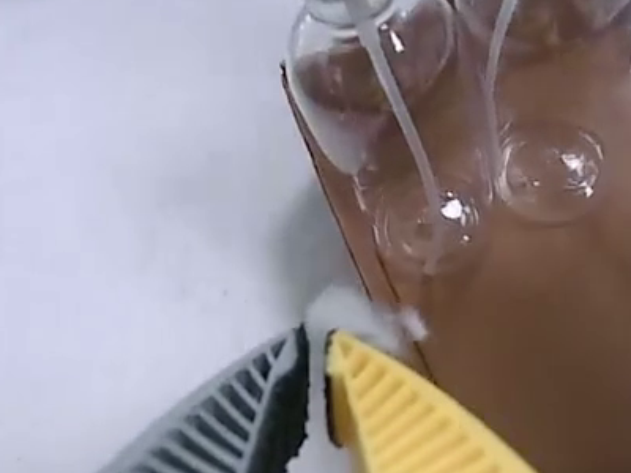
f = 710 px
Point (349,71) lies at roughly 15 centimetres from the camera.
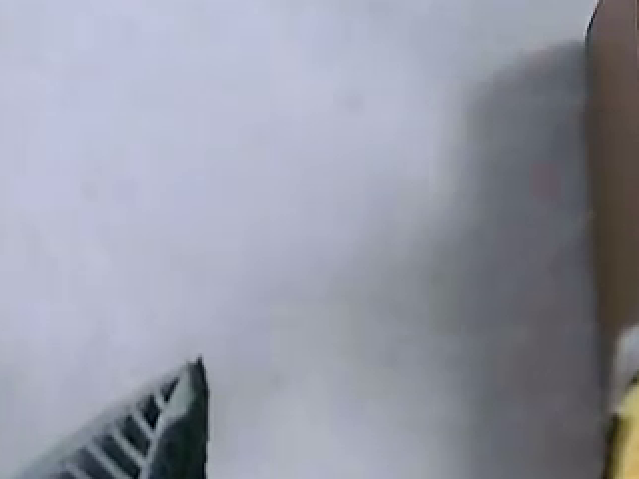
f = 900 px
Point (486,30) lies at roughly 27 centimetres from the camera.
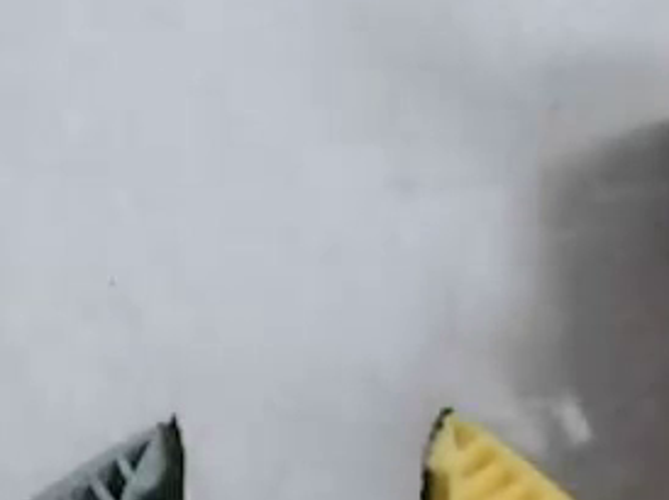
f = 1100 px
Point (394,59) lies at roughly 29 centimetres from the camera.
